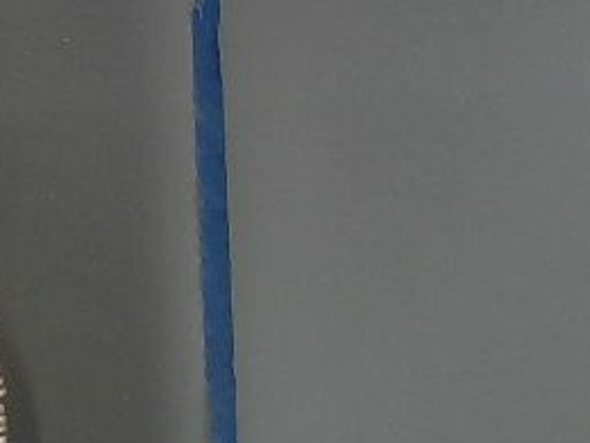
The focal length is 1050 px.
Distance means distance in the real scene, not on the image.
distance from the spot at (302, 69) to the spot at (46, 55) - 9.1 cm
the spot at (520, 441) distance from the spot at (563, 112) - 11.3 cm
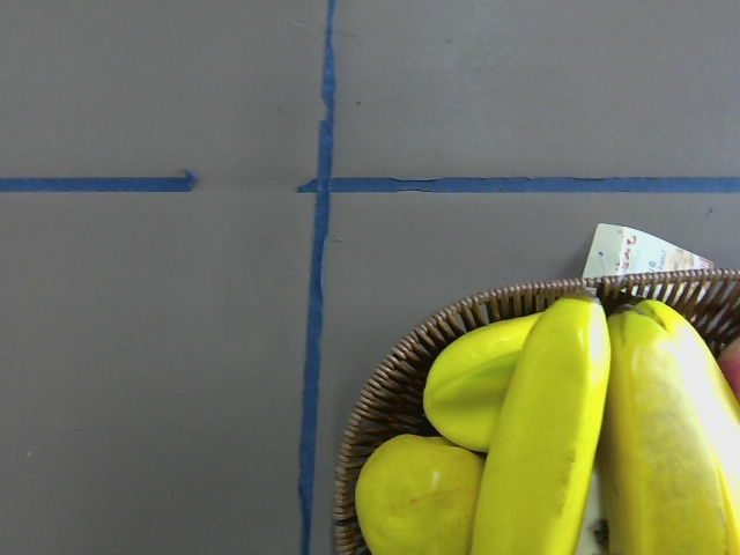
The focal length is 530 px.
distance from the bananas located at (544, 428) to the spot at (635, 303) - 11.4 cm
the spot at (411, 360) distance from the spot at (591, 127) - 19.4 cm
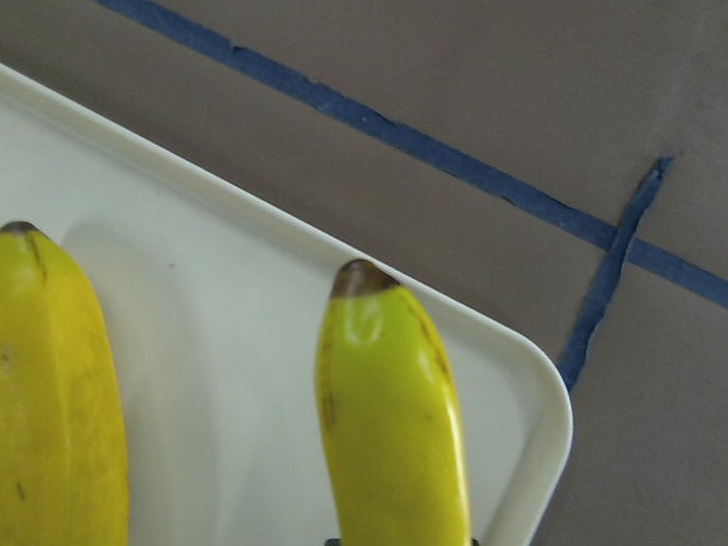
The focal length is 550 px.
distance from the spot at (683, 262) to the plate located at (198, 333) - 18.5 cm
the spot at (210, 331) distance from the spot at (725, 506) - 20.4 cm
